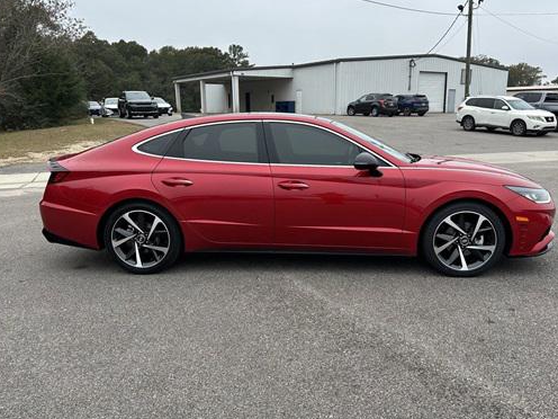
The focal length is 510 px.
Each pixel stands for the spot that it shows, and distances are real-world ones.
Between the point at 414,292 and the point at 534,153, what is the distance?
13.9 metres

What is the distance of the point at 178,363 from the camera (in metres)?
3.29

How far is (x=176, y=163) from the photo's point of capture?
4961 millimetres

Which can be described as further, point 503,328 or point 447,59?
point 447,59

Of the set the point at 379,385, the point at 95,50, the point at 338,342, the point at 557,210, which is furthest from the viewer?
the point at 95,50

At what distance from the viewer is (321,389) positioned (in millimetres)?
2951

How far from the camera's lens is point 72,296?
14.8 ft

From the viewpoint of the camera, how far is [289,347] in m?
3.46

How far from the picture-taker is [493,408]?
272 centimetres

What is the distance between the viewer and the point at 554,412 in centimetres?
267

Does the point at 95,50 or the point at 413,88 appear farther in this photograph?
the point at 95,50

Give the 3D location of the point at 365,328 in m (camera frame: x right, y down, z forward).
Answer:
(0.64, 0.88, 3.73)

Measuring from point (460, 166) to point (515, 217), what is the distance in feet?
2.42

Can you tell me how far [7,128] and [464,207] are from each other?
95.7ft

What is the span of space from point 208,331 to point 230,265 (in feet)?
5.18

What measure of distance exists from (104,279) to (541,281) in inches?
162

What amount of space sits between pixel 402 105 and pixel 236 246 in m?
33.4

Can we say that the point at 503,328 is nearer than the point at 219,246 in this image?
Yes

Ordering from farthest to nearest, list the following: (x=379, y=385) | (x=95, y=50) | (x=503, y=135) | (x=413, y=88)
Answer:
(x=95, y=50) > (x=413, y=88) > (x=503, y=135) > (x=379, y=385)

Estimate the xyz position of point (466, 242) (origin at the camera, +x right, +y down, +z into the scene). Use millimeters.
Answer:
(1754, 311, 4705)

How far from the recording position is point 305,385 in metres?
2.99

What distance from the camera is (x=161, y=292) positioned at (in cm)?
455

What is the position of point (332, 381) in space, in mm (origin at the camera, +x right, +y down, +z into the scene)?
(323, 1036, 3033)
